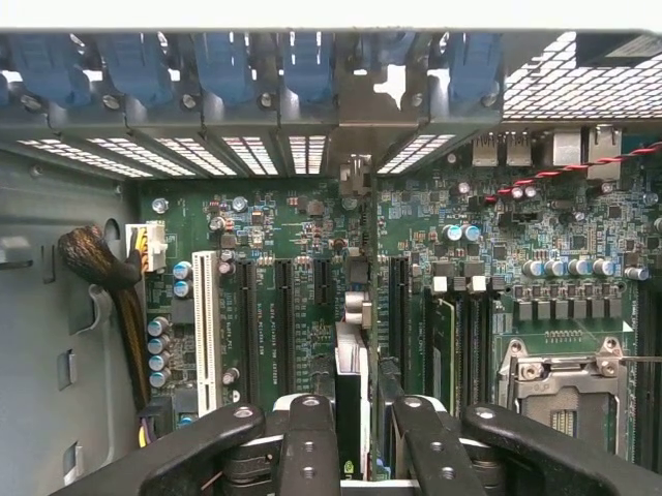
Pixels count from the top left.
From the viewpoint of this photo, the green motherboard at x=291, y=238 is 0.219 m away.
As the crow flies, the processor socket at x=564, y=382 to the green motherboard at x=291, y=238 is 0.171 m.
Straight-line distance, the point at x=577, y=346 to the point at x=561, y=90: 0.150 m.
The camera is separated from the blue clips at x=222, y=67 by 0.096 m.
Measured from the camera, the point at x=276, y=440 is 0.097 m away.
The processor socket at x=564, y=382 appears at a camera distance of 0.225 m.
